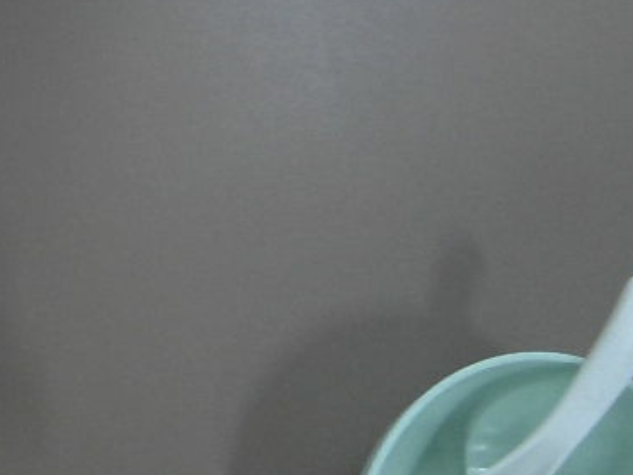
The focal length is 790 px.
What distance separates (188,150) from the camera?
31.6cm

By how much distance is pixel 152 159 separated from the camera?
31.2 cm

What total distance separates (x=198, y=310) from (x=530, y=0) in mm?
210

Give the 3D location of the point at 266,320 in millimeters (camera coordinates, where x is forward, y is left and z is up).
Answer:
(308, 20, -33)

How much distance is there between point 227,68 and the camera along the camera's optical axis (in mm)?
328

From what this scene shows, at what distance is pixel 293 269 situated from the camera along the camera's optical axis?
0.316m

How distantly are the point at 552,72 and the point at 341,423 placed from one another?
0.184 meters

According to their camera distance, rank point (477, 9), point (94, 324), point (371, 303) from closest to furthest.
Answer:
point (94, 324)
point (371, 303)
point (477, 9)

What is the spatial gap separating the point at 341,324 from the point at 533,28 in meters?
0.166

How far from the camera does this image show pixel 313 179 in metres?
0.327

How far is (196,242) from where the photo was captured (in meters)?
0.309

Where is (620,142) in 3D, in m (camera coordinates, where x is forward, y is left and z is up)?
(0.368, -0.134, 0.042)

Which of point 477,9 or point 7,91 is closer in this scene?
point 7,91

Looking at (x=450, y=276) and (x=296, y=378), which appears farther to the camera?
(x=450, y=276)

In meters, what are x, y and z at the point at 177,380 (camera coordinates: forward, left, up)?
(0.295, 0.052, -0.054)

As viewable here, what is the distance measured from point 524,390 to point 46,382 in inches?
6.63

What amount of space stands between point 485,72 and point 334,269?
116 mm

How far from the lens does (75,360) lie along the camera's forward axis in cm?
28.7

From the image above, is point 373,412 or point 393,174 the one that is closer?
point 373,412

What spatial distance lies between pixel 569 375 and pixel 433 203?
0.314ft

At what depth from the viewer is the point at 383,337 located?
31.9 centimetres

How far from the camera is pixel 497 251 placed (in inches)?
13.40

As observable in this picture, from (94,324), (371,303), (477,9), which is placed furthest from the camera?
(477,9)
